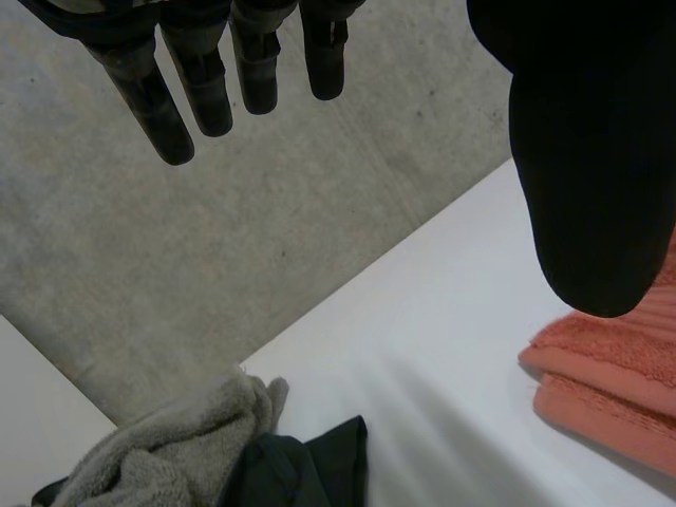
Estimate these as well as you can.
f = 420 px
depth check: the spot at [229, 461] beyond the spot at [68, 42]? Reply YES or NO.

NO

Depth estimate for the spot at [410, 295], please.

490 mm

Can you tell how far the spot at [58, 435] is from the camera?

524 mm

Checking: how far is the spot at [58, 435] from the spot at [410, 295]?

480 mm

